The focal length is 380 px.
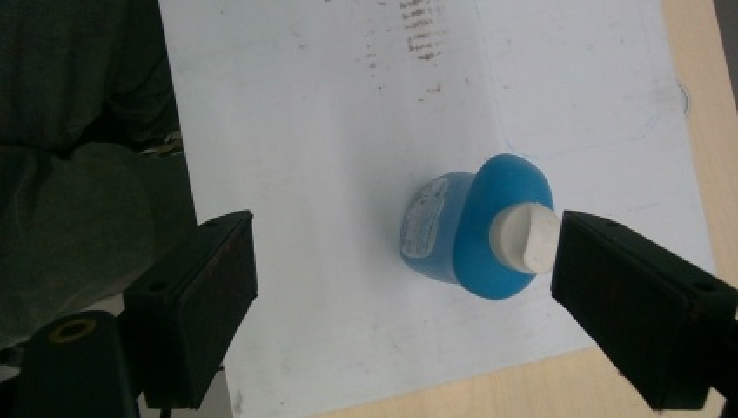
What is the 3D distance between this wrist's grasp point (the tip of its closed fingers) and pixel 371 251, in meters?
0.247

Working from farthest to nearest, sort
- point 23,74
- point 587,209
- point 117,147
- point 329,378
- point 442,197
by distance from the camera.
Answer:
point 117,147
point 23,74
point 587,209
point 329,378
point 442,197

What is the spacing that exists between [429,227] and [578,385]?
26.2 cm

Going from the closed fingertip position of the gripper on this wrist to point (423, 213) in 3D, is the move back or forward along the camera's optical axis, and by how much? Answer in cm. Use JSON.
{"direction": "forward", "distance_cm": 17.7}

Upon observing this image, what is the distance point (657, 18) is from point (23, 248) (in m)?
0.729

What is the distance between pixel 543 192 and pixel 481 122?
18.7cm

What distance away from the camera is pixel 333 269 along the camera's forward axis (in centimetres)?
35.3

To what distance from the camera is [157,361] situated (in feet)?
0.213

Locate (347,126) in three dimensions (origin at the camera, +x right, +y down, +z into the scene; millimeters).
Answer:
(-20, -78, 360)

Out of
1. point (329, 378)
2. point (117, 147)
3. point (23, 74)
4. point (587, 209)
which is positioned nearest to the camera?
point (329, 378)

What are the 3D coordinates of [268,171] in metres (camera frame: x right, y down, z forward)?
(-0.092, -0.034, 0.350)

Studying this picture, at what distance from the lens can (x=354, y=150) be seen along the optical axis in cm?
36.0

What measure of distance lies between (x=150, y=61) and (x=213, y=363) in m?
0.555

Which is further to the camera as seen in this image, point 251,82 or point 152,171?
point 152,171

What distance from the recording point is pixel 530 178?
205mm

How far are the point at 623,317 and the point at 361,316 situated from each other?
0.294 m

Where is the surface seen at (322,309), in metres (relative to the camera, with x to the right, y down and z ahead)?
(-0.042, 0.093, 0.350)

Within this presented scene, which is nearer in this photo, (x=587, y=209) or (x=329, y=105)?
(x=329, y=105)

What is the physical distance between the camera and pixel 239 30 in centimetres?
35.3

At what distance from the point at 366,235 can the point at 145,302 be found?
298 millimetres

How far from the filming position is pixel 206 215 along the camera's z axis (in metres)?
0.343

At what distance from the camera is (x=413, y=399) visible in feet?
1.171

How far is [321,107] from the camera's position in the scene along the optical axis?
358 mm

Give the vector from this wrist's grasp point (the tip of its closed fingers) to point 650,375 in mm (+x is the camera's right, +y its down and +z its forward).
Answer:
(44, 25, -43)

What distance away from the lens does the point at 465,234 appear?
198mm

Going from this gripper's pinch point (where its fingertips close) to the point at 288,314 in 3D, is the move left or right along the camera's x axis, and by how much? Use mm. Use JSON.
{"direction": "left", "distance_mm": 82}

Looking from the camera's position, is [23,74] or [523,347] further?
[23,74]
